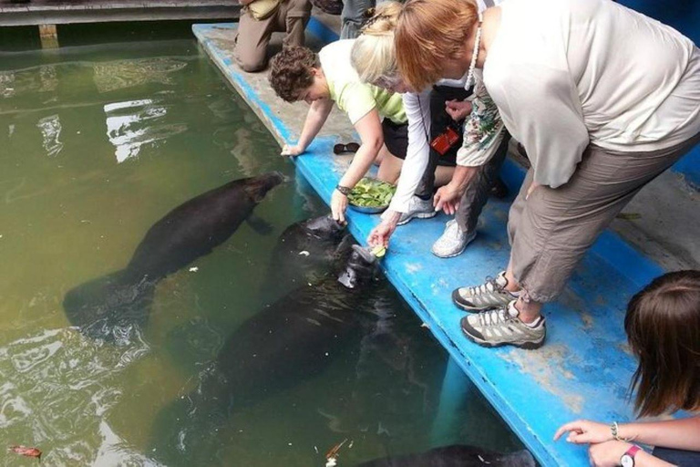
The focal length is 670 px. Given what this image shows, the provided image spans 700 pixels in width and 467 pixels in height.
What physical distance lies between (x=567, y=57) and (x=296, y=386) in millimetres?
1902

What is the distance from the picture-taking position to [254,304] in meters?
3.71

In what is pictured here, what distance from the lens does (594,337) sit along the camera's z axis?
10.4ft

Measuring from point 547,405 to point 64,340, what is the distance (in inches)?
93.3

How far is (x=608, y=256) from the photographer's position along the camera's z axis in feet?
11.8

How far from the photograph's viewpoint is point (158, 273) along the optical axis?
3838 millimetres

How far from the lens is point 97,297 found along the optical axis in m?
3.65

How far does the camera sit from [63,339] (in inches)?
134

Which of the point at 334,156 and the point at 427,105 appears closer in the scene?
the point at 427,105

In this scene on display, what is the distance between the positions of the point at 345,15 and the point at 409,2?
3.35m

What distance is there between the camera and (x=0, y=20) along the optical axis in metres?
7.26

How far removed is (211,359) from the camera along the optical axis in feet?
10.8

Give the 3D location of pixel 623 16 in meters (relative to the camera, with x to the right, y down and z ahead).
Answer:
(0.91, -0.72, 2.22)

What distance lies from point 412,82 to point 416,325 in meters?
1.56

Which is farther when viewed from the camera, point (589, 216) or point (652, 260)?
point (652, 260)

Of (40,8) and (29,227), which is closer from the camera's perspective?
(29,227)

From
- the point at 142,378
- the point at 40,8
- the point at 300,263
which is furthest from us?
the point at 40,8

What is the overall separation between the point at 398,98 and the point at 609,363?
193 centimetres

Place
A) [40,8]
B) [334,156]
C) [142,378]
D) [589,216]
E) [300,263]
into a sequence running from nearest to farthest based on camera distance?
[589,216] < [142,378] < [300,263] < [334,156] < [40,8]

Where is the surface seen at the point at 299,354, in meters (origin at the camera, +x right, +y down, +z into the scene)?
(-0.25, 0.59, 3.28)

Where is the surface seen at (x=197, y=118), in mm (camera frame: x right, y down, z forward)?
(-1340, -1012, 5855)

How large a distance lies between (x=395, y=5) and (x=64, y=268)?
242 cm

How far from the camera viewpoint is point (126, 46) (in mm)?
7562
